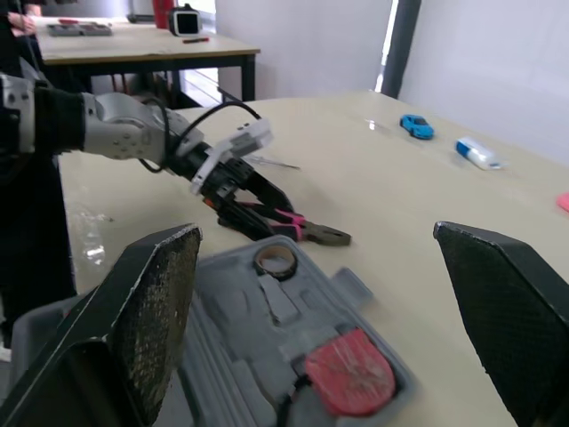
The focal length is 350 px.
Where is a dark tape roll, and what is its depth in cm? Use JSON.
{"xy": [268, 253], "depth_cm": 35.6}
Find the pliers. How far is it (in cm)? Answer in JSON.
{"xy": [289, 224], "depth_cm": 40.0}
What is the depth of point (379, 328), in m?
0.297
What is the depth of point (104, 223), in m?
0.404
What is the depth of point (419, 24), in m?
0.907
